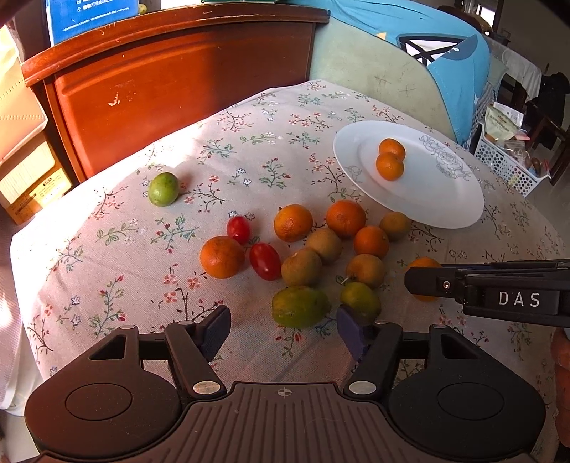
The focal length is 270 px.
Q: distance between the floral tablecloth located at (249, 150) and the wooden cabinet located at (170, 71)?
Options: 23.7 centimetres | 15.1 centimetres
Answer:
15.1 centimetres
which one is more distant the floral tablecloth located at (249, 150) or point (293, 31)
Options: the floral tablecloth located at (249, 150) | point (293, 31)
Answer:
point (293, 31)
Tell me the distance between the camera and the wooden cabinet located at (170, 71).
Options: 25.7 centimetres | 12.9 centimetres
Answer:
25.7 centimetres
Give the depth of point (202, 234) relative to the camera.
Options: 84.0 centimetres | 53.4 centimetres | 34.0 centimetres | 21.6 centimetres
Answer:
21.6 centimetres
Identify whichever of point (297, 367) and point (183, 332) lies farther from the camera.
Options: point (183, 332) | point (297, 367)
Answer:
point (297, 367)
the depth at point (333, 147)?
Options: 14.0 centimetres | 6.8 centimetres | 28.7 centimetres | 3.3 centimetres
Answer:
28.7 centimetres
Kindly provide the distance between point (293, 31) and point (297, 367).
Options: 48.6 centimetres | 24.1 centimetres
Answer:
48.6 centimetres
